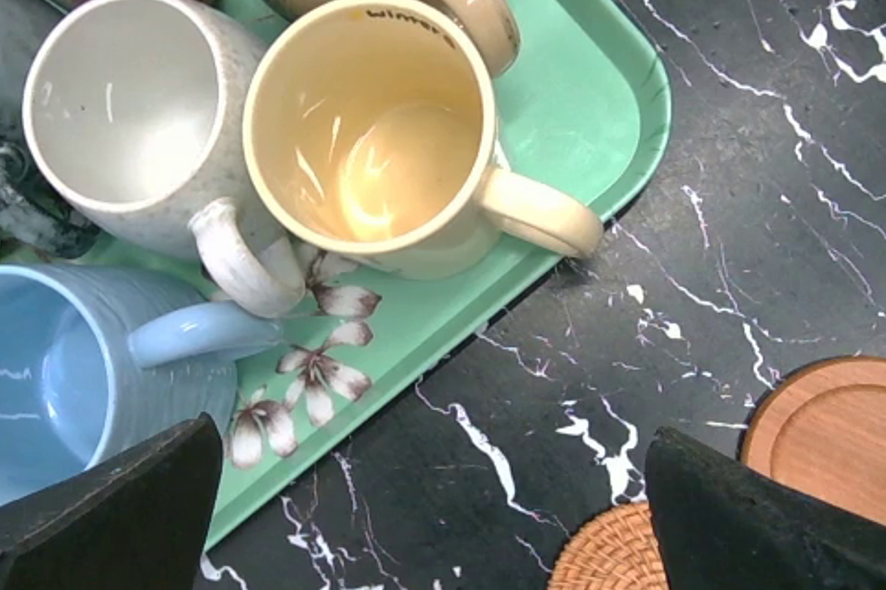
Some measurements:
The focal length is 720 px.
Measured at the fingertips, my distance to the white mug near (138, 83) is 21 cm.
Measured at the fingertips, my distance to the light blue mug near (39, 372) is 26 cm.
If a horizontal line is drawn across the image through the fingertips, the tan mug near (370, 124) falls above it.
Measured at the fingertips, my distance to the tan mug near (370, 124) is 19 cm.
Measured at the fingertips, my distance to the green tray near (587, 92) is 21 cm.
